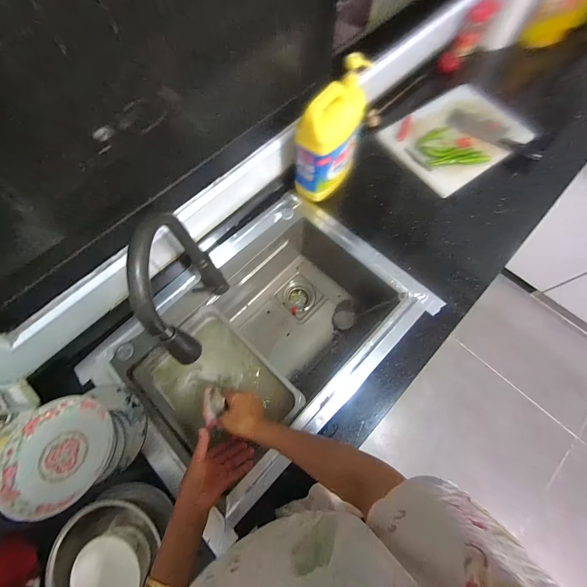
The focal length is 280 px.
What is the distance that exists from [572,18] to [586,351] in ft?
4.864

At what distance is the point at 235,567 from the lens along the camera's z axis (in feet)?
0.891

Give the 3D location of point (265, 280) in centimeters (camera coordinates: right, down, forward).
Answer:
(-9.6, -4.6, 97.2)

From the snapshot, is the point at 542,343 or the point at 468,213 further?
the point at 542,343

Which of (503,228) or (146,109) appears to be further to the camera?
(503,228)

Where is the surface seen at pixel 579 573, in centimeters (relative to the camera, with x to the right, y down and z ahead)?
(116.8, 114.0, 115.7)

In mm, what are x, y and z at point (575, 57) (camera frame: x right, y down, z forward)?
(1064, -890, 1070)

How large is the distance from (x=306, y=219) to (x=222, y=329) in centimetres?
38.1

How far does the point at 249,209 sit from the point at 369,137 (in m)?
0.472

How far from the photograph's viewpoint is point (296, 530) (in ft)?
0.908

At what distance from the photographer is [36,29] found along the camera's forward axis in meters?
0.481

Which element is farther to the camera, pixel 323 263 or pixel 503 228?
pixel 323 263

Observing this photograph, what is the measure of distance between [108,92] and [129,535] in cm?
87.7

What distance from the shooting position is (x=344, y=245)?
2.534 feet

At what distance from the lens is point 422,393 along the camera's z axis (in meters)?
1.451

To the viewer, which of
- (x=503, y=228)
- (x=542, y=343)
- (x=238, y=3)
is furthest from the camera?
(x=542, y=343)

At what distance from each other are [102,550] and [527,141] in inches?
57.73

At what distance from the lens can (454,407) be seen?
4.732 feet

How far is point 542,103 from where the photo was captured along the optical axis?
4.073ft

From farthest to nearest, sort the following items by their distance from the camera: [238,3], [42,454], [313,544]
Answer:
[238,3] > [42,454] > [313,544]

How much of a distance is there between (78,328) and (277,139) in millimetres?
632

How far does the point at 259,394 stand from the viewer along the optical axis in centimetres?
67.3

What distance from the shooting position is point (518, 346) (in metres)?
1.652
